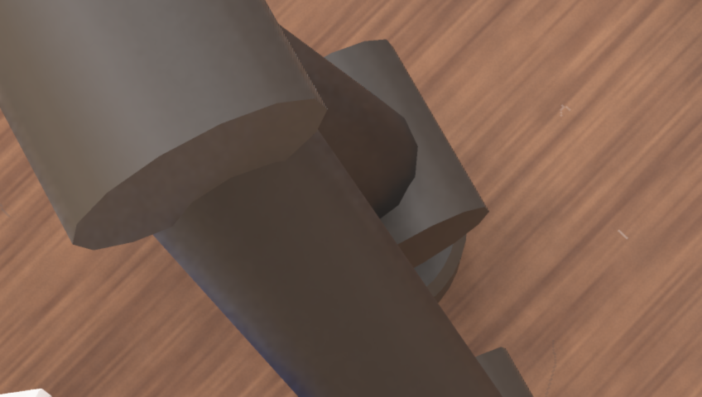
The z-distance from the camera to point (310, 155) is 40.7 cm.
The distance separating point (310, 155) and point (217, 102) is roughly 6.1 cm.
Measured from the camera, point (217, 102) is 34.8 cm away.
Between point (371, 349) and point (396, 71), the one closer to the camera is point (371, 349).
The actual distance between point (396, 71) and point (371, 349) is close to 15.2 cm.
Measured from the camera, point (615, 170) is 70.1 cm away.
